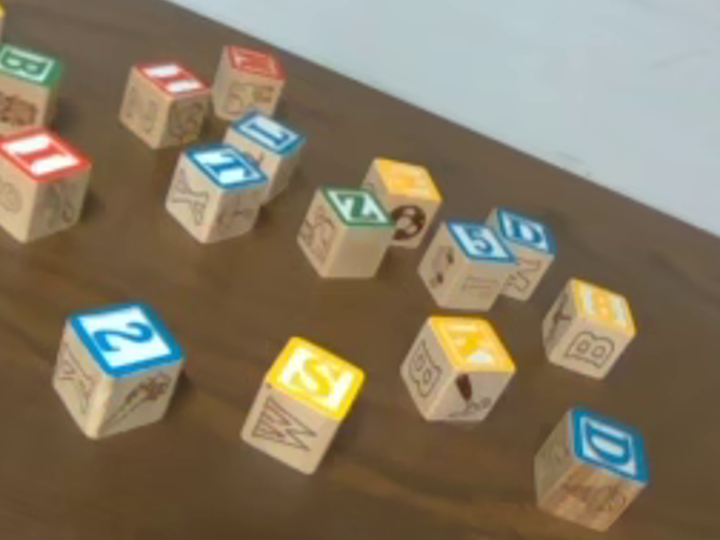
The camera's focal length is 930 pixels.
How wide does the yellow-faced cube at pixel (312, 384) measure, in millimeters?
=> Around 28 millimeters across.
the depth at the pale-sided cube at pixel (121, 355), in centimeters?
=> 29.6 centimeters or so.
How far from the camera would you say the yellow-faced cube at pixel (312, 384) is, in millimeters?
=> The camera is 319 millimeters from the yellow-faced cube at pixel (312, 384).
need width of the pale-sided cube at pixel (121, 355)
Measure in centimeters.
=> Approximately 4.5 centimeters.
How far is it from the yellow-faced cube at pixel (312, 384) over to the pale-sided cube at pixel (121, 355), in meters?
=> The distance is about 0.066 meters.
